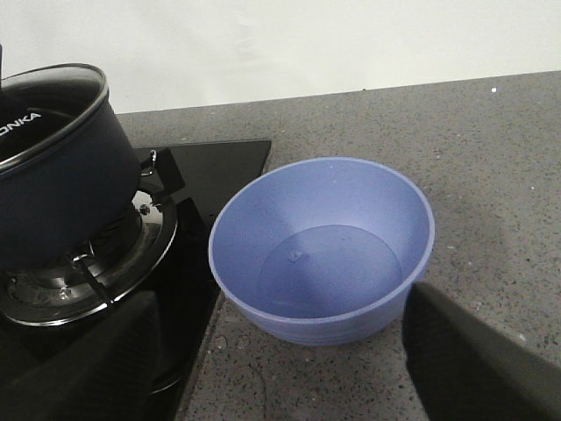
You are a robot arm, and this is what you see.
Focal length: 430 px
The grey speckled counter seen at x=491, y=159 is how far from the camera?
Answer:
Roughly 0.405 m from the viewpoint.
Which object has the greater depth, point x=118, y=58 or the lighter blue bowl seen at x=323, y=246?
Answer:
Point x=118, y=58 is farther.
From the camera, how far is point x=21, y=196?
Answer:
Around 0.283 m.
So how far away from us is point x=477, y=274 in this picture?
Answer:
Roughly 0.314 m from the viewpoint.
